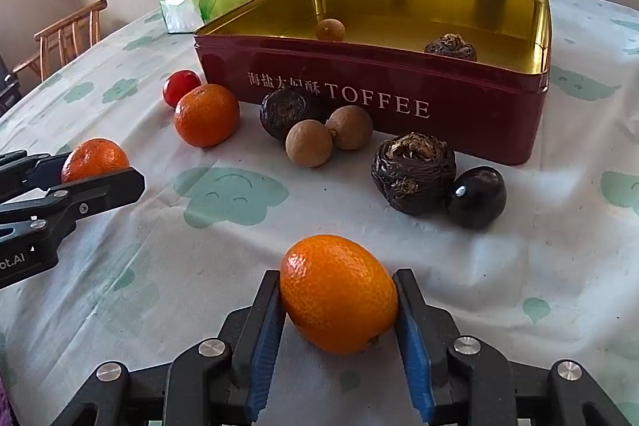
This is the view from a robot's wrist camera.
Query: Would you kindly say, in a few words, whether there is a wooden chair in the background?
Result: Yes, at the top left.
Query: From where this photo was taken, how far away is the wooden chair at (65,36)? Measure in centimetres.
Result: 94.8
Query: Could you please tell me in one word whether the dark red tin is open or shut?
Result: Open
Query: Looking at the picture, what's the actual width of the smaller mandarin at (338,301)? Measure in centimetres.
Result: 3.2
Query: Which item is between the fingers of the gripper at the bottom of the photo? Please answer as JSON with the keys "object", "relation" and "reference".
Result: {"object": "orange citrus fruit", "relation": "between", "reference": "gripper fingers"}
